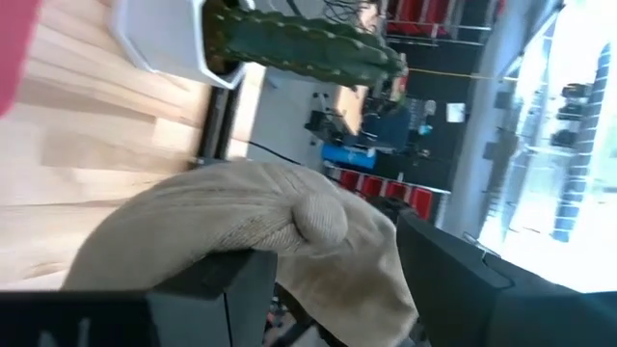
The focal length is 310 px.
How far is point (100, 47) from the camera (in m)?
0.394
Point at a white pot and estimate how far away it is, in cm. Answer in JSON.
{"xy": [155, 25], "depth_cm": 37.6}
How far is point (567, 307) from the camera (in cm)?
4.4
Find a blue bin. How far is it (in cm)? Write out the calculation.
Location: (337, 154)
Endpoints: (321, 151), (375, 161)
Apparent size = sqrt((375 - 321)**2 + (161 - 151)**2) = 55 px
True size ~ 75.4 cm
Distance from the camera = focal length * true size / apparent size = 310 * 75.4 / 55 = 425.0 cm
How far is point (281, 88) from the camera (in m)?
2.881
